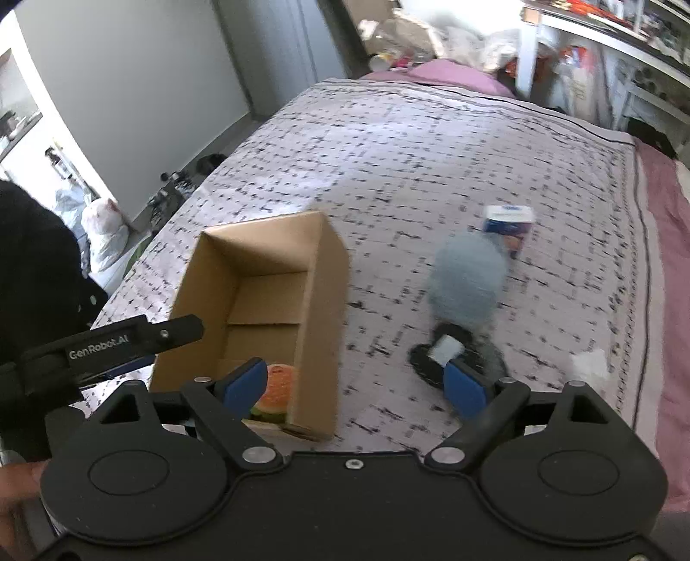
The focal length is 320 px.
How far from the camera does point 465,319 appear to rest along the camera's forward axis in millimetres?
266

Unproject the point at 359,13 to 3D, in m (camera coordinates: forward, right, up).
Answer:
(0.687, 0.012, 0.786)

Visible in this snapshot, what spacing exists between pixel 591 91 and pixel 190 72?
164.9 centimetres

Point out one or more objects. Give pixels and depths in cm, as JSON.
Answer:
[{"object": "white scrap", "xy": [591, 365], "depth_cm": 23.7}, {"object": "blue-grey plush", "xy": [468, 281], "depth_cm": 26.0}, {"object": "small blue-and-white carton", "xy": [509, 222], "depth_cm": 28.8}]

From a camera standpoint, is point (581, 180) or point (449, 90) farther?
point (449, 90)

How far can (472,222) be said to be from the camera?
377 millimetres

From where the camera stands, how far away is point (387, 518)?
4.1 centimetres

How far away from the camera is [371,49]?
0.753 m

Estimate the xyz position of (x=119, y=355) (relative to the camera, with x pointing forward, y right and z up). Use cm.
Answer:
(13.6, -12.7, -3.8)

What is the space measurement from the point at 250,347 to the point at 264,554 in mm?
330

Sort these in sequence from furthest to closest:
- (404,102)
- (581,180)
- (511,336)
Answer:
(404,102)
(581,180)
(511,336)

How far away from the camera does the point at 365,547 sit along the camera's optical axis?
35 mm

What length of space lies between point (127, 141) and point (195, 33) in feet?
2.057

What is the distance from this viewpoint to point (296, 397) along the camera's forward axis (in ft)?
0.680

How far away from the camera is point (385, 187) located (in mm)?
443

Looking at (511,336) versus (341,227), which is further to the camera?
(341,227)

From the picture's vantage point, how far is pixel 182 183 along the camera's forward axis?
1227mm

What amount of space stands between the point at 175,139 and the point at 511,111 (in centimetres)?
144.4
